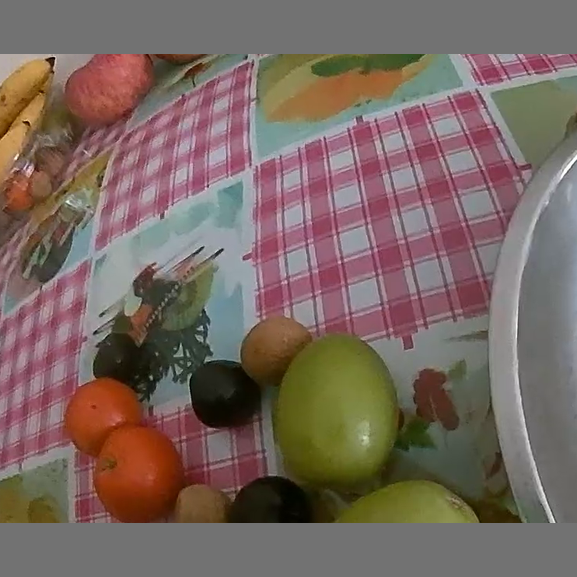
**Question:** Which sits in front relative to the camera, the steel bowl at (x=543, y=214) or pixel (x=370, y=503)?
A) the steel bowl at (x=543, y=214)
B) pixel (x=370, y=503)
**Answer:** B

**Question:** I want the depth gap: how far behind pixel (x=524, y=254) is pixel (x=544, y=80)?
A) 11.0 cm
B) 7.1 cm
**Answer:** B

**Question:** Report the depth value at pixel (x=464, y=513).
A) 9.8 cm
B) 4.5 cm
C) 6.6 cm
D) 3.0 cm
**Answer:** A

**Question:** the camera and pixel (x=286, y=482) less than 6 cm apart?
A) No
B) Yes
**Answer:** A

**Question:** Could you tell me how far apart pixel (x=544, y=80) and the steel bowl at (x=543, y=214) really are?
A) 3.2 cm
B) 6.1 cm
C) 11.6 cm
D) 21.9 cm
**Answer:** C

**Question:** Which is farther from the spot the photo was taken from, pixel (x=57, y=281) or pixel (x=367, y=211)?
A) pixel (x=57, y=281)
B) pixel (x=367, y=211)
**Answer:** A

